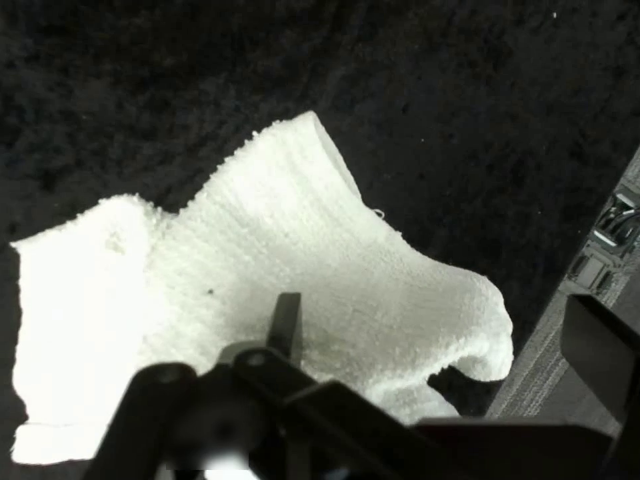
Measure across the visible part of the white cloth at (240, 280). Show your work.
Physical size ≈ 17.4 cm
Edges: (20, 307), (430, 258)
Size in the image = √((430 - 20)² + (307 - 258)²) = 413 px
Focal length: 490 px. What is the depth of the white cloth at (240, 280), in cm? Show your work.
Depth = focal length × physical size / size in the image = 490 × 17.4 / 413 = 20.6 cm
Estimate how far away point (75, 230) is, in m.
0.190
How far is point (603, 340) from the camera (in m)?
0.136
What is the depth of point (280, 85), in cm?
20.0
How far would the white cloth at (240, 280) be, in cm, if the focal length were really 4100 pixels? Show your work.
Depth = focal length × physical size / size in the image = 4100 × 17.4 / 413 = 172.7 cm
